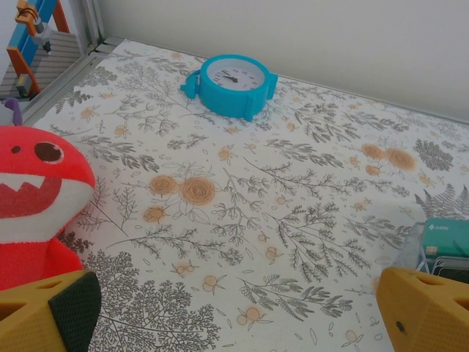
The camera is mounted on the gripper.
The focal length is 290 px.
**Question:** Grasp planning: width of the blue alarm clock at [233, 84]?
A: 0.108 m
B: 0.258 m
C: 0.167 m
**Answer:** A

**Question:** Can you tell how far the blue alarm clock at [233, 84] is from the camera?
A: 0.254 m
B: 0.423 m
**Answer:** B

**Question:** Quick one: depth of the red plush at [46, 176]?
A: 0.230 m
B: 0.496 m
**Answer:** A

